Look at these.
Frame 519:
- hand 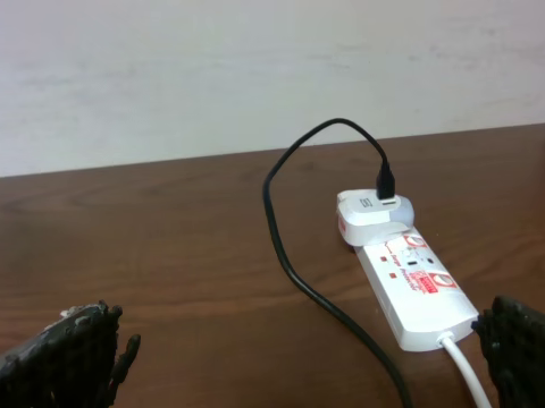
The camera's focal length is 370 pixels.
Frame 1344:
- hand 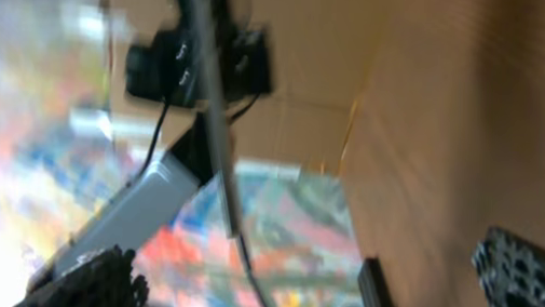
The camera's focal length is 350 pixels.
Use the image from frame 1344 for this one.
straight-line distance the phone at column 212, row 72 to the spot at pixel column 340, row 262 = 1.044 meters
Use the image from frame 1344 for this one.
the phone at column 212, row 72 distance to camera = 0.243 meters
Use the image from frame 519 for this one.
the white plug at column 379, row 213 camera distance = 0.338 meters
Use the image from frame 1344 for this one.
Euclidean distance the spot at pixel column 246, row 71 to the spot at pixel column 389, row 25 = 0.494 meters
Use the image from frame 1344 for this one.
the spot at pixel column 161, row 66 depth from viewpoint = 0.303 meters
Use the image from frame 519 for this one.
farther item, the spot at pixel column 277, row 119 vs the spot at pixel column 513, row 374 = the spot at pixel column 277, row 119
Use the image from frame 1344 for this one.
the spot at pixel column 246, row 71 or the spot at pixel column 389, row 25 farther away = the spot at pixel column 389, row 25
